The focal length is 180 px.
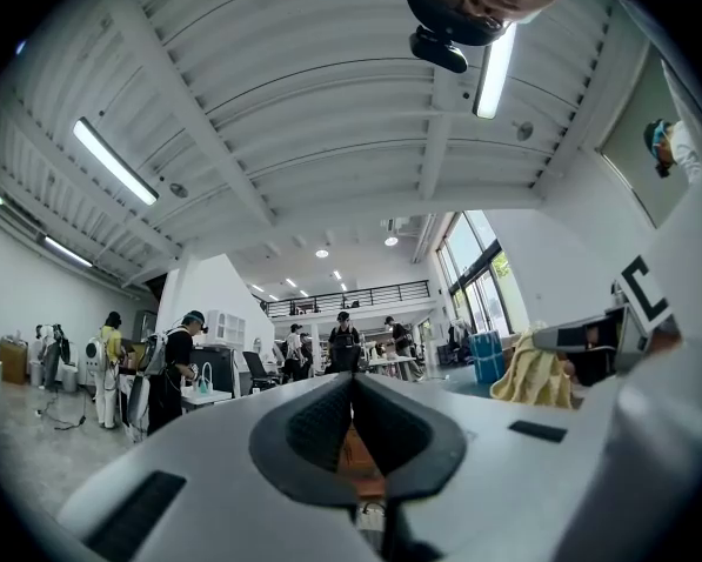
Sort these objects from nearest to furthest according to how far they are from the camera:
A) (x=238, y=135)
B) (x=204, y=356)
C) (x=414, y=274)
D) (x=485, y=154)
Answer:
1. (x=238, y=135)
2. (x=485, y=154)
3. (x=204, y=356)
4. (x=414, y=274)

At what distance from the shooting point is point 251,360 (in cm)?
210.4

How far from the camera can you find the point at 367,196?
2.082 meters

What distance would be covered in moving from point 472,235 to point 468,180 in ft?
10.749

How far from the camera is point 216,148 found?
113.9 cm

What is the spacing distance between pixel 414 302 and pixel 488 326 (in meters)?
2.969

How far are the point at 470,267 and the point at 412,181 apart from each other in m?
3.910

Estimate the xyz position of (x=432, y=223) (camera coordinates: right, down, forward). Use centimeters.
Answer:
(286.1, -202.5, 580.4)

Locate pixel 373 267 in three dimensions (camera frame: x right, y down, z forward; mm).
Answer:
(909, -554, 7165)

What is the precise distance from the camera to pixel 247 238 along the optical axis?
2.196 m

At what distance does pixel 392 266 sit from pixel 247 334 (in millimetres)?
5730

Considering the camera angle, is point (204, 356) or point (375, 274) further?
point (375, 274)

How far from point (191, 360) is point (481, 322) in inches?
263.52

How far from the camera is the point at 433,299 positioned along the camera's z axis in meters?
6.687

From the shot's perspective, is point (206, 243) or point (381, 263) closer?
point (206, 243)

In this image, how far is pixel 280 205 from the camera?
2071 millimetres

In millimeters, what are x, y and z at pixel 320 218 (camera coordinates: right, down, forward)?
(-375, -776, 2099)

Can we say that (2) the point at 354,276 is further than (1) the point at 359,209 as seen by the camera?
Yes

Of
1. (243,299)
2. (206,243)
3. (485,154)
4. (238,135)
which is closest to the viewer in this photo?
(238,135)

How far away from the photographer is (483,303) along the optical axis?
432.0cm

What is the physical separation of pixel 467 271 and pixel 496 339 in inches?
109.31

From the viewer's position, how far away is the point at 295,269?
6705 mm

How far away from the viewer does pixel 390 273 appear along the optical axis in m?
7.043
